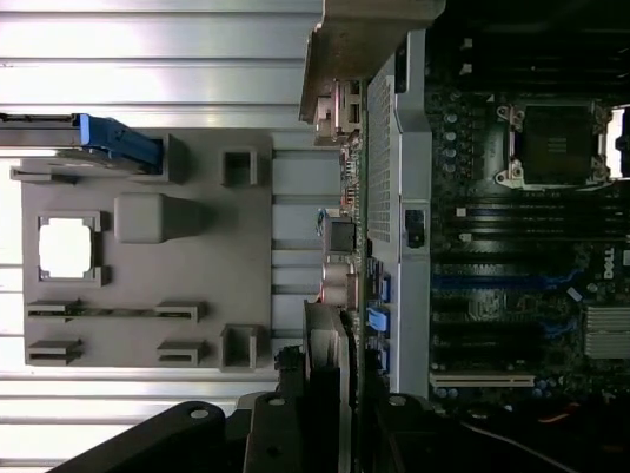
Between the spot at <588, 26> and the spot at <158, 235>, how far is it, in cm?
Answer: 37.3 cm
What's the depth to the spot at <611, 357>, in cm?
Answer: 40.5 cm
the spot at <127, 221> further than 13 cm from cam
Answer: Yes
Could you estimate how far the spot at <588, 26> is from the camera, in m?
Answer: 0.377 m
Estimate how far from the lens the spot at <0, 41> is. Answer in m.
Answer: 0.397 m
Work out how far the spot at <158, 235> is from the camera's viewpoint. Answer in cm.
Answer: 26.3 cm
